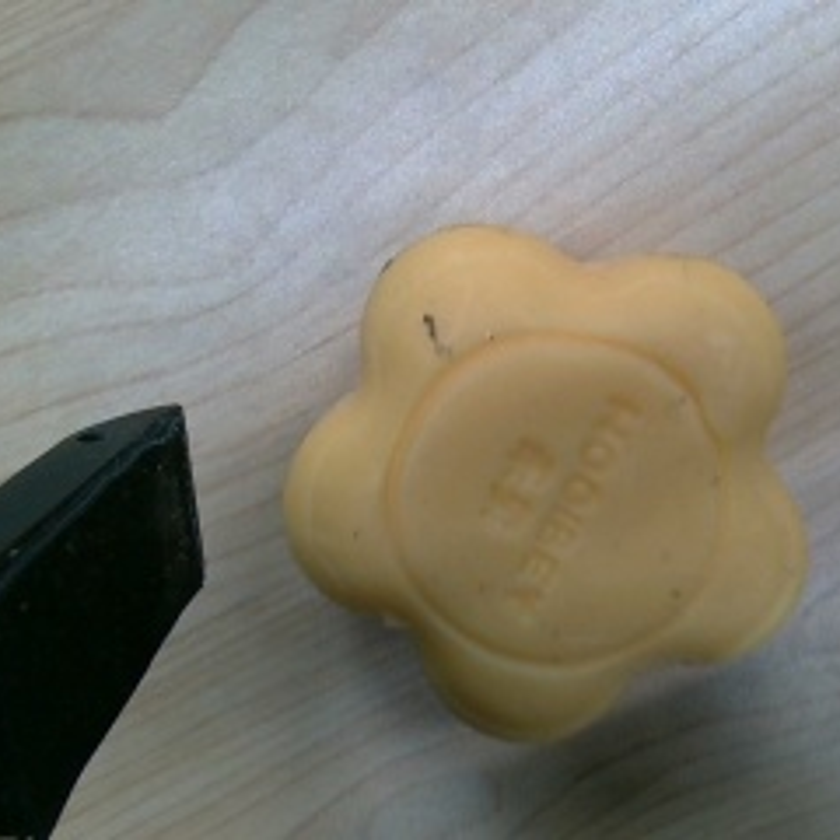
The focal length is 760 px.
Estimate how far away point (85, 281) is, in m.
0.12
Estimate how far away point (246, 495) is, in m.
0.12
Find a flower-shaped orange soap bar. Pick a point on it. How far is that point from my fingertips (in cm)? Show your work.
Where the fingertips would meet: at (558, 470), depth ≈ 11.4 cm
Flower-shaped orange soap bar: at (540, 509), depth ≈ 8.6 cm
Ahead = object depth - fingertip depth = 8.6 - 11.4 = -2.8 cm
Right of the fingertips ≈ -0.4 cm
Down from the fingertips ≈ 0.3 cm
Total distance = √(ahead² + right² + down²) = √((-2.8)² + (-0.4)² + 0.3²) = 2.8 cm
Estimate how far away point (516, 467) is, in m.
0.09
